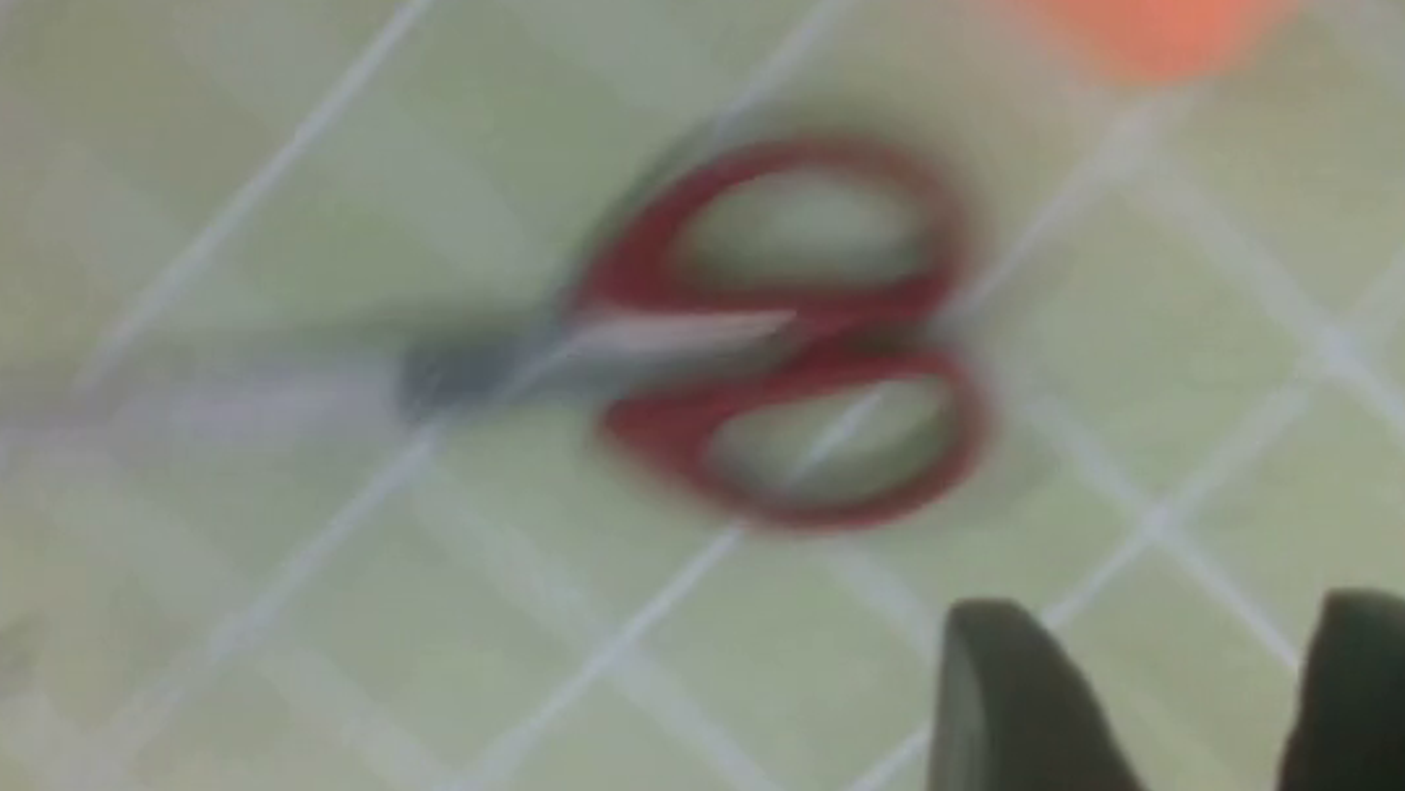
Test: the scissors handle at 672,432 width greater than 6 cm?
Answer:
nope
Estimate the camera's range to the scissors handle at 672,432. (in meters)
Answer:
0.251 m
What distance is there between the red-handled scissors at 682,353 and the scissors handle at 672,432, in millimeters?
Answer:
13 mm
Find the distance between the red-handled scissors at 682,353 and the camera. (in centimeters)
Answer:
25.2 cm
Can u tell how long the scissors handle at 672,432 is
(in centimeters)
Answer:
5.2 cm
